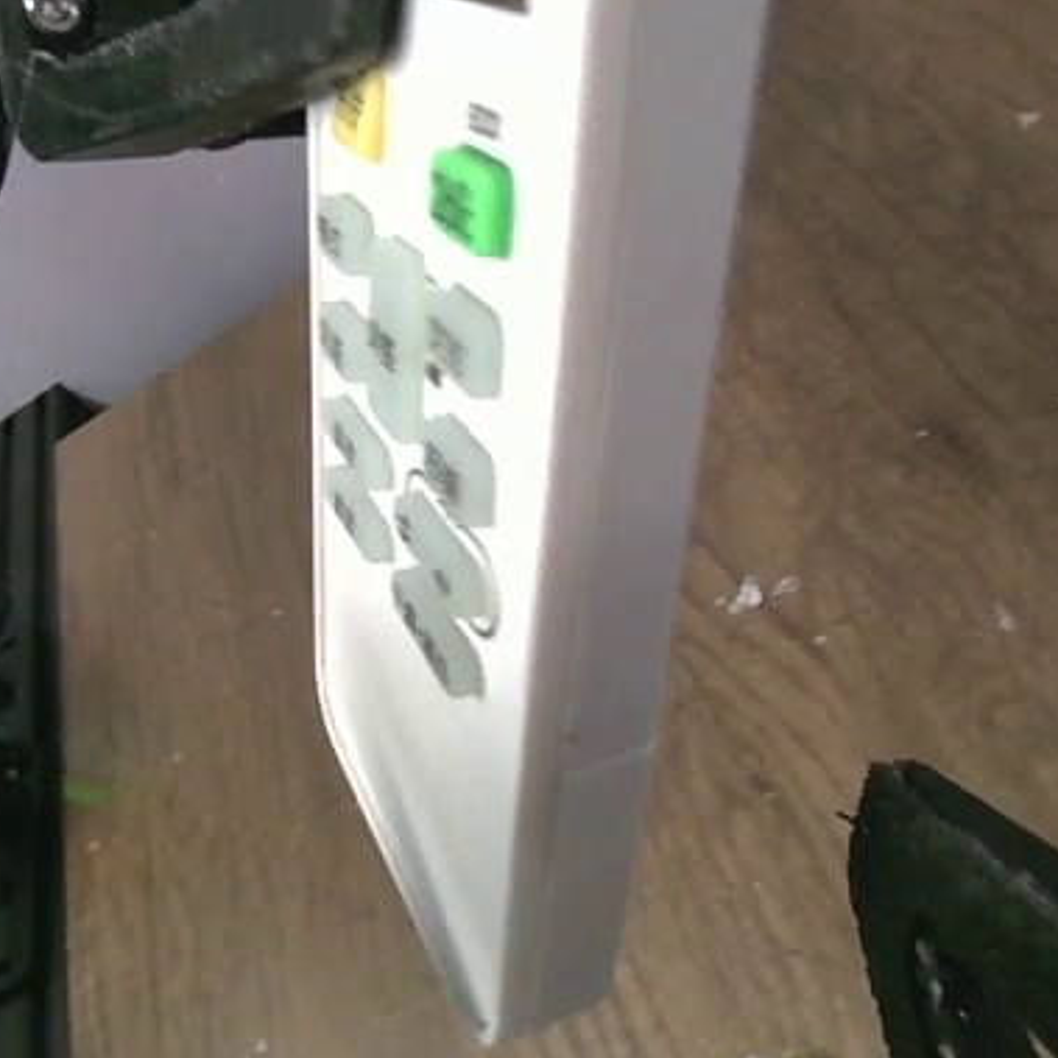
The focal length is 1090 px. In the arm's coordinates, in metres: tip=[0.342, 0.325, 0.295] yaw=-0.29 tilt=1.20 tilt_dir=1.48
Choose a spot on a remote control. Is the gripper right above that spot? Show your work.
Remote control: pixel (523, 185)
Where the gripper would land: (459, 828)
Gap right in the image ≈ 0.028 m
Gap up in the image ≈ 0.020 m
Image right, in the arm's axes = (cos(yaw), sin(yaw)) = (cos(-0.29), sin(-0.29)) = (0.958, -0.286)
Image up, in the arm's axes = (-sin(yaw), cos(yaw)) = (0.286, 0.958)
Move = gap right × image right + gap up × image up = 0.028 × (0.958, -0.286) + 0.020 × (0.286, 0.958) = (0.033, 0.011) m
Target = tip + move = (0.342, 0.325) + (0.033, 0.011) = (0.375, 0.336) m
Length of the move = √(0.033² + 0.011²) = 0.035 m
Lined up (within 0.02 m)? 0.035 ≥ 0.02, so no
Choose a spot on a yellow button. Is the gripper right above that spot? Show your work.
Yellow button: pixel (364, 101)
Where the gripper would land: (459, 828)
Gap right in the image ≈ 0.013 m (measured in the arm's xy plane; from this camera angle, the point appears left of the landing spot)
Gap up in the image ≈ 0.043 m
Image right, in the arm's axes = (cos(yaw), sin(yaw)) = (cos(-0.29), sin(-0.29)) = (0.958, -0.286)
Image up, in the arm's axes = (-sin(yaw), cos(yaw)) = (0.286, 0.958)
Move = gap right × image right + gap up × image up = 0.013 × (0.958, -0.286) + 0.043 × (0.286, 0.958) = (0.025, 0.037) m
Target = tip + move = (0.342, 0.325) + (0.025, 0.037) = (0.367, 0.362) m
Length of the move = √(0.025² + 0.037²) = 0.045 m
Lined up (within 0.02 m)? 0.045 ≥ 0.02, so no
